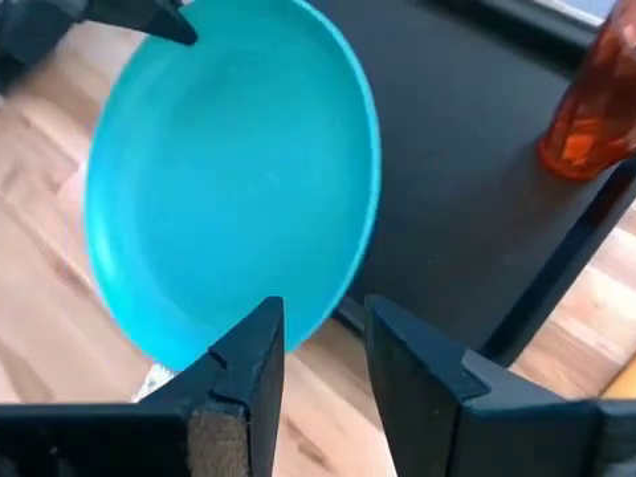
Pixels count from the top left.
### Tell me the distance between the camera and the point at (490,286).
About 15.3 in

### Tell me the distance between the camera and the plate located at (240,172).
About 12.3 in

### Tell me the distance between the camera and the point at (182,194).
About 13.0 in

### Tell me the distance between the camera and the point at (257,163).
About 12.1 in

### Tell me the distance between the camera and the point at (284,452).
About 14.4 in

### Tell me the distance between the camera and the point at (253,107).
About 12.1 in

